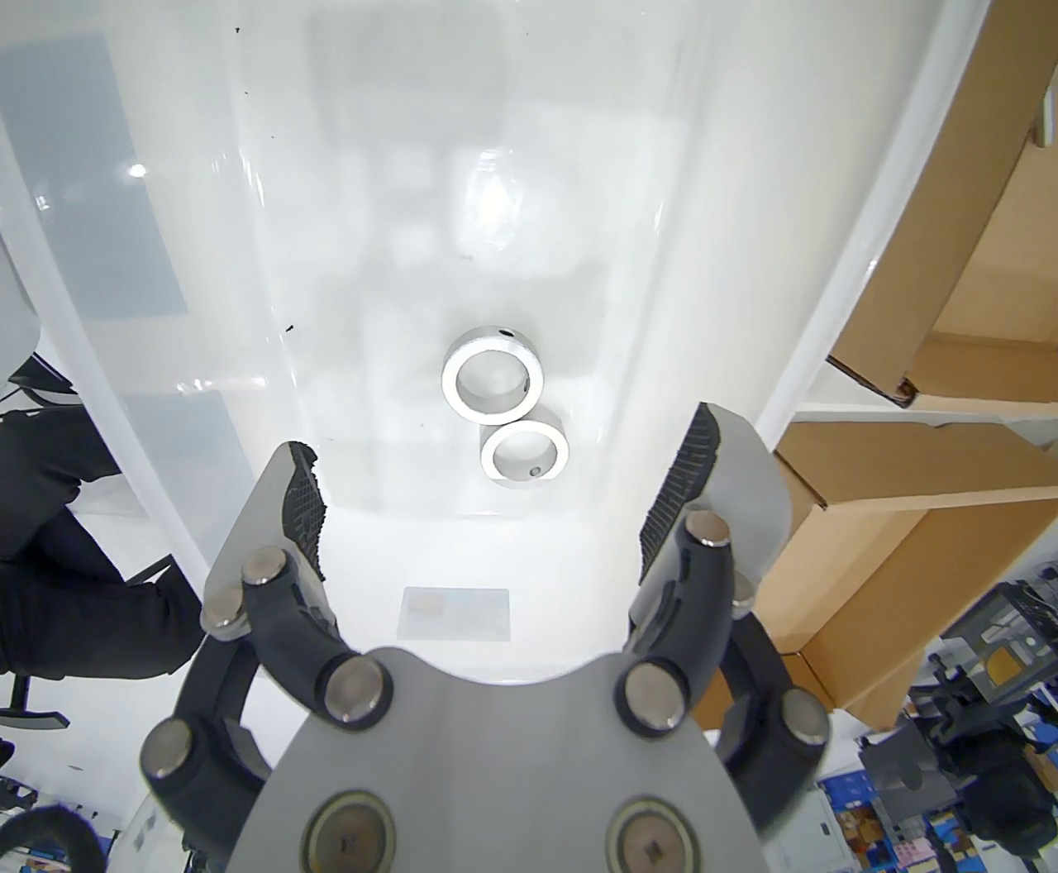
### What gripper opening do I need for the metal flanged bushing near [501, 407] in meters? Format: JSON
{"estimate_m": 0.050}

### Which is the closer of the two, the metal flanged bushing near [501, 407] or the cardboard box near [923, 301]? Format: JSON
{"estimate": "cardboard box"}

